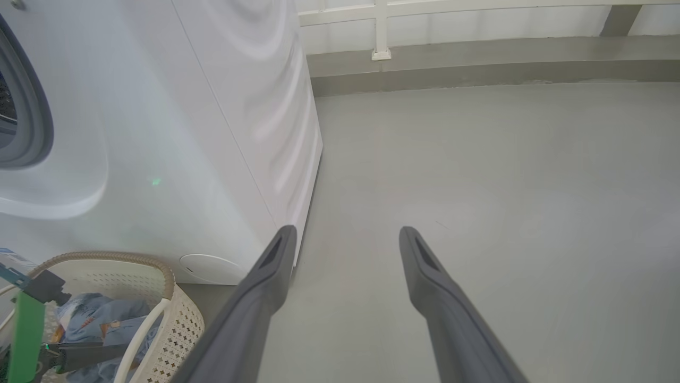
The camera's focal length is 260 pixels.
depth reading for the washing machine at pixel (186, 133): 23 cm
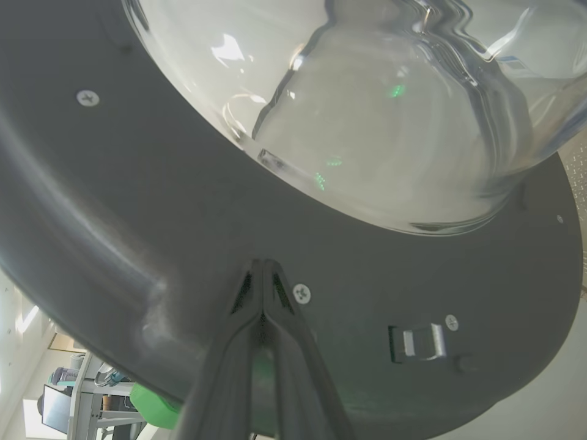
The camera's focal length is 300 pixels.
depth reading for the point at (578, 365): 44 cm
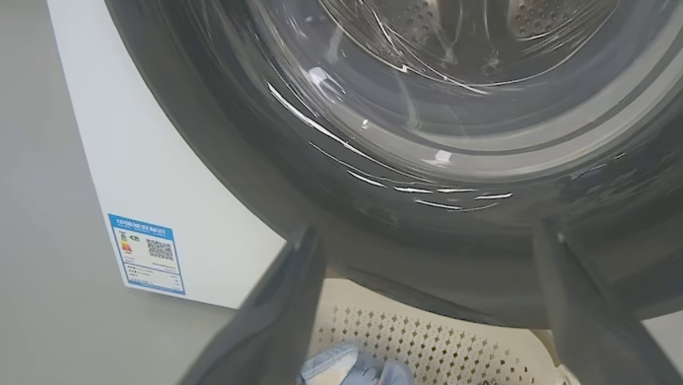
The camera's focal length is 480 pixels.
depth reading for the basket at pixel (445, 343): 51 cm
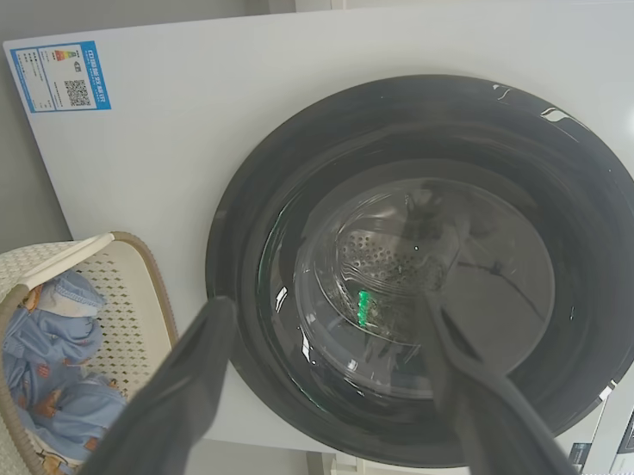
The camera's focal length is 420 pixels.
depth reading for the point at (170, 298): 56 cm
